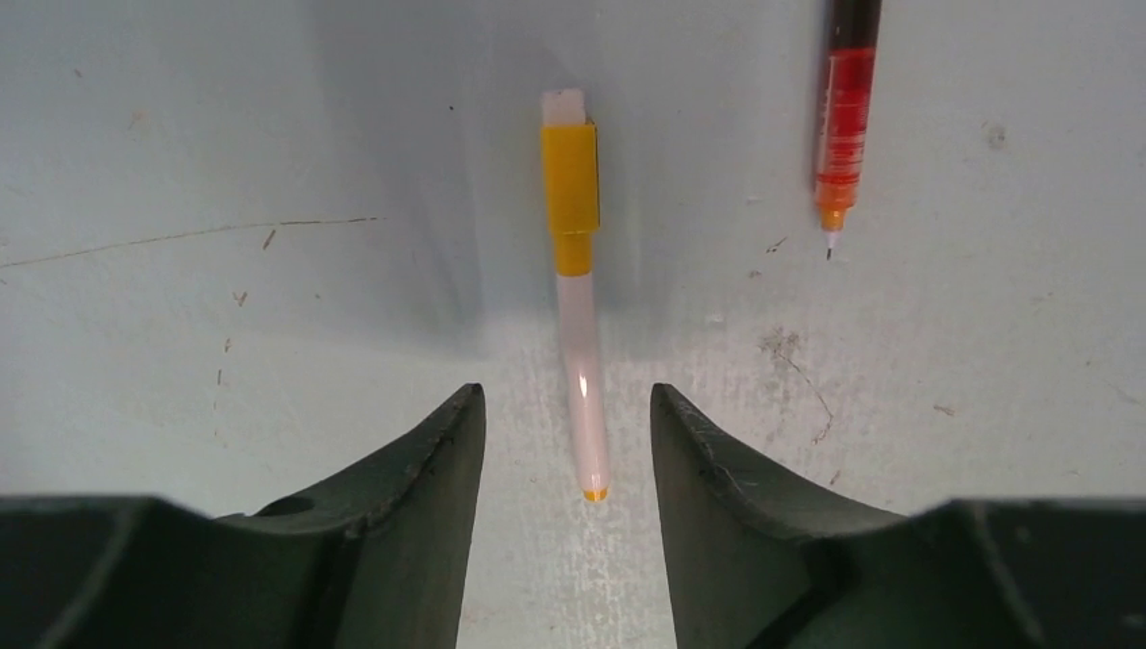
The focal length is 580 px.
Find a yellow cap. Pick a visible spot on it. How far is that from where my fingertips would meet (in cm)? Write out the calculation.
Where the fingertips would meet: pixel (567, 395), depth ≈ 14.9 cm
Yellow cap: pixel (566, 141), depth ≈ 12.5 cm
Ahead = object depth - fingertip depth = 12.5 - 14.9 = -2.4 cm
Right of the fingertips ≈ 0.0 cm
Down from the fingertips ≈ -5.7 cm
Total distance = sqrt(ahead^2 + right^2 + down^2) = sqrt((-2.4)^2 + 0.0^2 + (-5.7)^2) = 6.2 cm
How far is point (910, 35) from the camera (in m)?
0.13
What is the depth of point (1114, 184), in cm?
14.2
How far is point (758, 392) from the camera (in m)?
0.17
